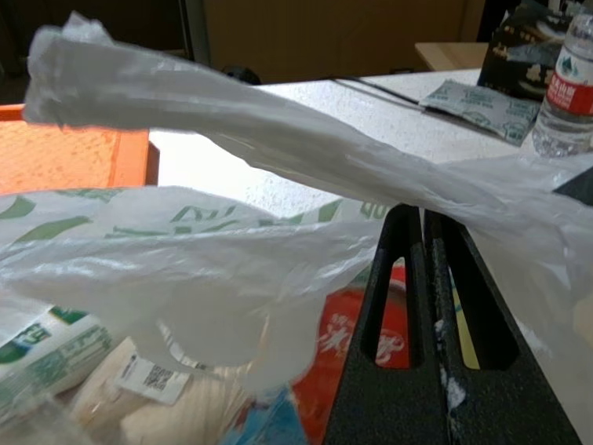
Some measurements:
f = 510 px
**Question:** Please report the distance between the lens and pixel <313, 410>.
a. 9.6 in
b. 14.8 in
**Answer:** a. 9.6 in

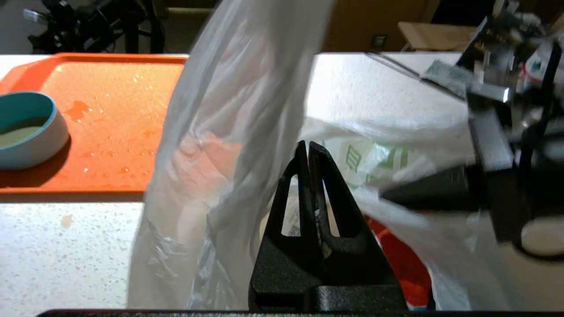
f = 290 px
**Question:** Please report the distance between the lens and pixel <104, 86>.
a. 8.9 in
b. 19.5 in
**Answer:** b. 19.5 in

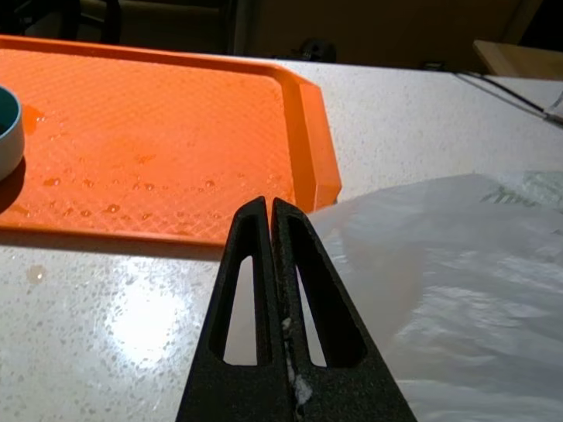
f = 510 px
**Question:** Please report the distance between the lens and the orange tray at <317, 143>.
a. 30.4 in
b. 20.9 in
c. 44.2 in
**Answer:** b. 20.9 in

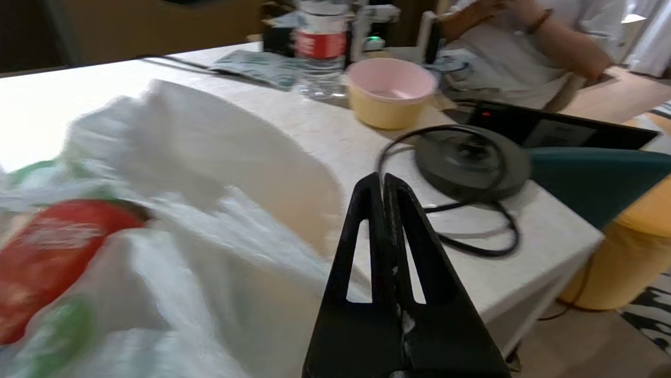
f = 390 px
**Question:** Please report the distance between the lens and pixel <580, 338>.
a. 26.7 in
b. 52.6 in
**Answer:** b. 52.6 in

